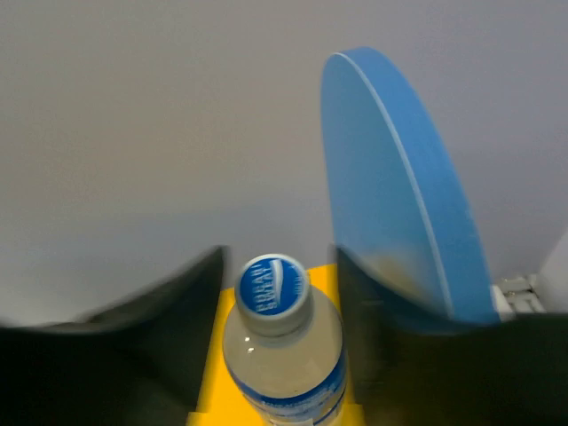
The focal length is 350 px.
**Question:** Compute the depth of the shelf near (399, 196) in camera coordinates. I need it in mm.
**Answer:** The depth is 105 millimeters.

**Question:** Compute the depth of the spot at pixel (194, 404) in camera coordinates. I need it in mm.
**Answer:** The depth is 95 millimeters.

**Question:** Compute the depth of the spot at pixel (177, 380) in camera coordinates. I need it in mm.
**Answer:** The depth is 81 millimeters.

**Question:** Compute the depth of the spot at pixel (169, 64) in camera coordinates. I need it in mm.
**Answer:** The depth is 281 millimeters.

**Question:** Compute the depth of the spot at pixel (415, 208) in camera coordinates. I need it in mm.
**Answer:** The depth is 94 millimeters.

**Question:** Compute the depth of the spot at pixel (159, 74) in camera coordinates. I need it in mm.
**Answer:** The depth is 286 millimeters.

